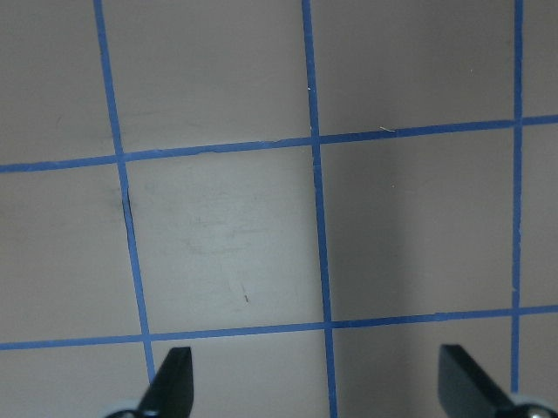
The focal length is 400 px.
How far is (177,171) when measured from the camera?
0.499m

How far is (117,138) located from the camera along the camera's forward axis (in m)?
0.493

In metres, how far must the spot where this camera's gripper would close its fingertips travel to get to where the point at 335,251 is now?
0.354

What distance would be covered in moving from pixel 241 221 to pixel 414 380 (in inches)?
12.26

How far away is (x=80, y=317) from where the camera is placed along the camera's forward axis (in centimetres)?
53.2

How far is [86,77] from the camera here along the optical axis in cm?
48.2

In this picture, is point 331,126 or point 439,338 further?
point 439,338

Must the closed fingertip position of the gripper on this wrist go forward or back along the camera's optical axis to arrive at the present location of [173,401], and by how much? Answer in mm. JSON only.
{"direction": "back", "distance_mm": 39}

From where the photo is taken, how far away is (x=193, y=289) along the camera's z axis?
0.523m

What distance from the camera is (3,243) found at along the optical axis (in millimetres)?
518

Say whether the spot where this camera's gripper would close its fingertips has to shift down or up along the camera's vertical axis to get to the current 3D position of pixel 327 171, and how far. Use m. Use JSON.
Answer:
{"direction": "up", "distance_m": 0.104}

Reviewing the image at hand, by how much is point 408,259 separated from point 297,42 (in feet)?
0.974

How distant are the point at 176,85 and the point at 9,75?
0.669 feet

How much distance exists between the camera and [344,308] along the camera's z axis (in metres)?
0.522

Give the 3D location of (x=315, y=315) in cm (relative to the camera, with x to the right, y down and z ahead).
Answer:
(4.2, 14.0, 52.4)

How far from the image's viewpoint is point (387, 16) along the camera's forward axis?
0.464m

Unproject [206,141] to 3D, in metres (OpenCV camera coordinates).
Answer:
(-0.093, -0.082, 0.492)

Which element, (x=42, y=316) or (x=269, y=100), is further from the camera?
(x=42, y=316)

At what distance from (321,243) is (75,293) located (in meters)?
0.328

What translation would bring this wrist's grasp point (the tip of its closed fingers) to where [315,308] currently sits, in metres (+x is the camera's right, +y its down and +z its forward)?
(0.030, 0.072, 0.362)

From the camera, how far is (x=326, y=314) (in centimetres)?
52.4

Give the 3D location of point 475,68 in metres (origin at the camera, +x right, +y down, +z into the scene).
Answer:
(0.225, -0.164, 0.471)

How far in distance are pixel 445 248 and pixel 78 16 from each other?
1.714ft

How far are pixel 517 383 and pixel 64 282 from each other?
61.2 centimetres

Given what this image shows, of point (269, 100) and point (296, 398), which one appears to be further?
point (296, 398)
